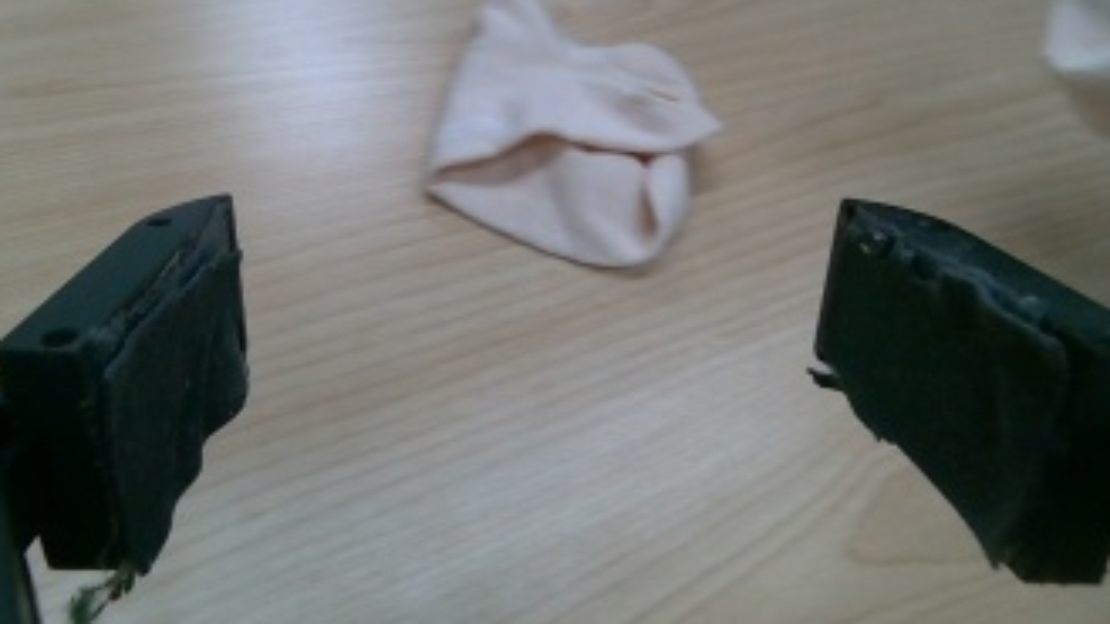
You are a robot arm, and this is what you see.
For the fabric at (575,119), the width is 8 centimeters.
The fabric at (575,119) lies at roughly 23 centimeters from the camera.
